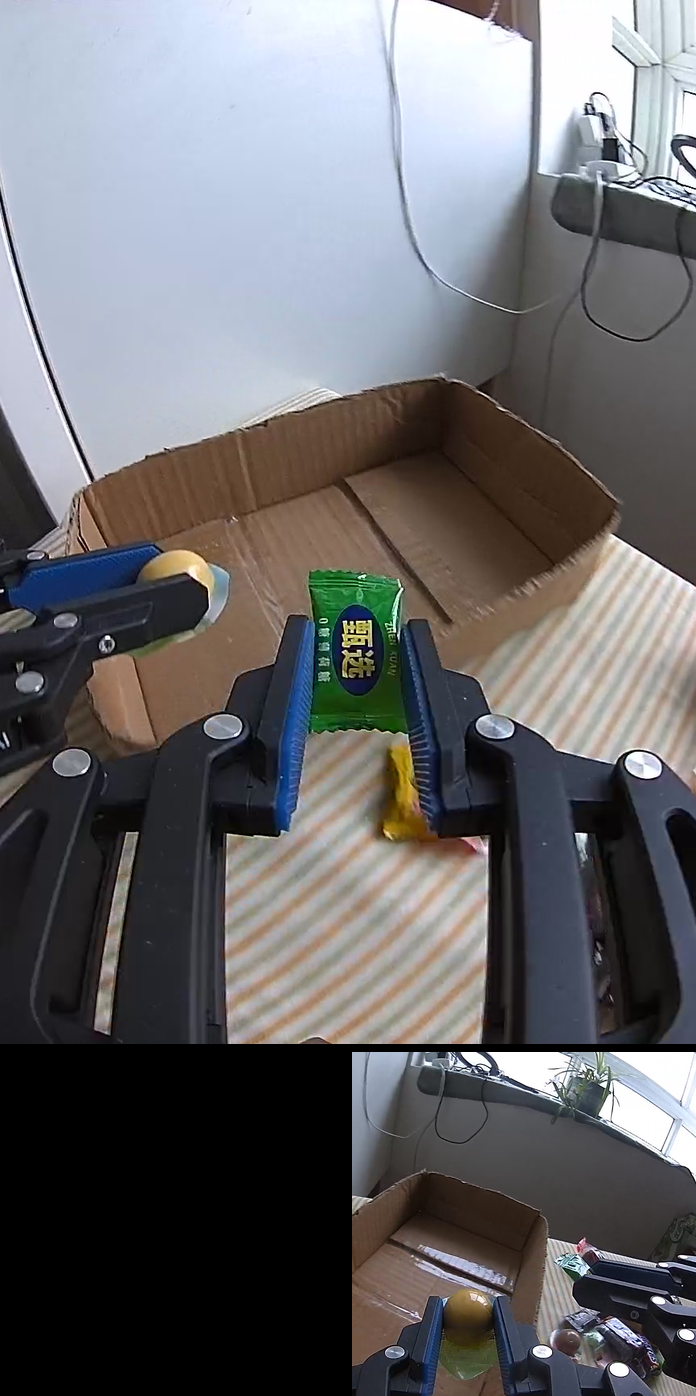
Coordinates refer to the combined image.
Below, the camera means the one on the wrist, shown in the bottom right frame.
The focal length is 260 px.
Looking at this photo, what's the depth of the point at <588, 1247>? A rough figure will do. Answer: approximately 37 cm
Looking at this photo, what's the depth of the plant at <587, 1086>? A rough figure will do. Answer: approximately 66 cm
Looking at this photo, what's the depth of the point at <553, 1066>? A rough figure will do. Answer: approximately 127 cm
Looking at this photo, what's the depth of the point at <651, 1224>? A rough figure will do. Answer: approximately 97 cm
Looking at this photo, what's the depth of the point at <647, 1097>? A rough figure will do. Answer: approximately 143 cm
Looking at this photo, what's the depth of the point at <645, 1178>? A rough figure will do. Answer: approximately 84 cm
